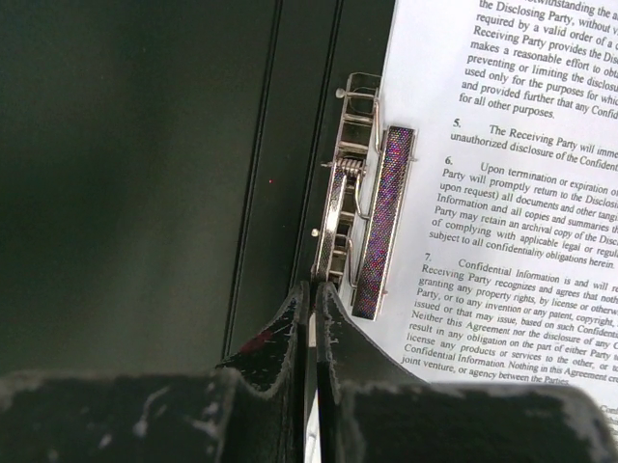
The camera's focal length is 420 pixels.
What's the depth of the metal clip at (339, 203) in this frame? Tell me briefly.
Answer: Roughly 0.143 metres.
Is the files at (571, 193) more distant from the camera than 0.09 metres? Reply YES or NO.
Answer: YES
Is the camera closer to the spot at pixel (65, 328) than to the spot at pixel (376, 436)? Reply YES or NO.
Answer: NO
Tell me the distance from the viewpoint to the spot at pixel (245, 326). Answer in a sentence.
Answer: I'd estimate 0.153 metres.
how far away is the spot at pixel (284, 177) from the camera in this shot
Answer in a sentence.
Answer: Its depth is about 0.144 metres.
Is the spot at pixel (440, 306) out past 0.3 metres from the camera? Reply YES or NO.
Answer: NO
Quick one: depth of the spot at pixel (130, 101)? Answer in a sentence.
Answer: That's 0.138 metres.
Tell me the distance from the viewpoint to the spot at pixel (127, 341). Answer in a sentence.
Answer: The camera is 0.155 metres from the spot at pixel (127, 341).
